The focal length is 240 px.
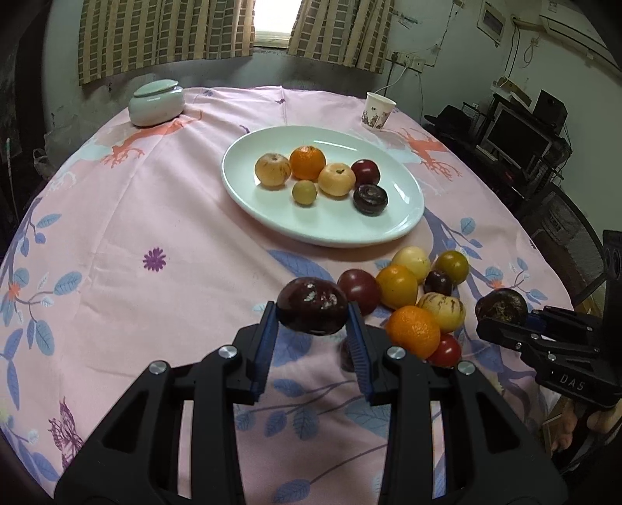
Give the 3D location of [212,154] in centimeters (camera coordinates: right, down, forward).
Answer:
(-14.5, -13.6, 31.1)

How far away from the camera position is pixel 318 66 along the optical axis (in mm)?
930

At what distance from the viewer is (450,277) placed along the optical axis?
20.9 cm

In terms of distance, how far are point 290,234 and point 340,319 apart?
11.8 centimetres

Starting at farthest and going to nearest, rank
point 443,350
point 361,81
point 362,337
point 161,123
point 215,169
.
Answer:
point 361,81 > point 161,123 > point 215,169 > point 443,350 > point 362,337

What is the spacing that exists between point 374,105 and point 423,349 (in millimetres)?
500

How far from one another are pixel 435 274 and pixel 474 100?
5.329ft

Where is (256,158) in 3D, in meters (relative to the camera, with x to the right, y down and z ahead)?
(-0.073, -0.120, 0.305)

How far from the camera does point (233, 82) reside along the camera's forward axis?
910 mm

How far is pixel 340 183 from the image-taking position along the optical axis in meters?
0.268

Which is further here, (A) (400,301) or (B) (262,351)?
(A) (400,301)

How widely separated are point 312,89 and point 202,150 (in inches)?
38.63

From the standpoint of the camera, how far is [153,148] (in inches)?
12.40

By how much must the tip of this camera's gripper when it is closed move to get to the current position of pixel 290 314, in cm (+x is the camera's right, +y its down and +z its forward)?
(-0.9, -0.5, -2.7)

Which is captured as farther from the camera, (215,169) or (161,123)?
(161,123)

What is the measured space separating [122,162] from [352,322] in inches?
15.80

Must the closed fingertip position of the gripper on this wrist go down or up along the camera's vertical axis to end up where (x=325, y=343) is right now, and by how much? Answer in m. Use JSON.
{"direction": "down", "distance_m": 0.038}

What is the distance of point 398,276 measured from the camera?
7.36 inches

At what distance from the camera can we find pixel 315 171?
0.924 feet

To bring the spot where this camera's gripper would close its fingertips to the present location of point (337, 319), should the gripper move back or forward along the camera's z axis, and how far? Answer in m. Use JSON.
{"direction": "back", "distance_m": 0.025}

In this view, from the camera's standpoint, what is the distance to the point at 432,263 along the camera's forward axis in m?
0.250

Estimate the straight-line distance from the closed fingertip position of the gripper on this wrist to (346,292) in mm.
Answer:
51

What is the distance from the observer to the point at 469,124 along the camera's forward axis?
0.989m

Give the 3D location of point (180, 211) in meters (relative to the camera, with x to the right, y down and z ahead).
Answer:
(-0.144, -0.039, 0.234)

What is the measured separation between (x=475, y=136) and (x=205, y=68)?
1.683 meters

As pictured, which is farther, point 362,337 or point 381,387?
point 362,337

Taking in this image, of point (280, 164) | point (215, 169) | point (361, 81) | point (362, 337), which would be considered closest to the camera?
point (362, 337)
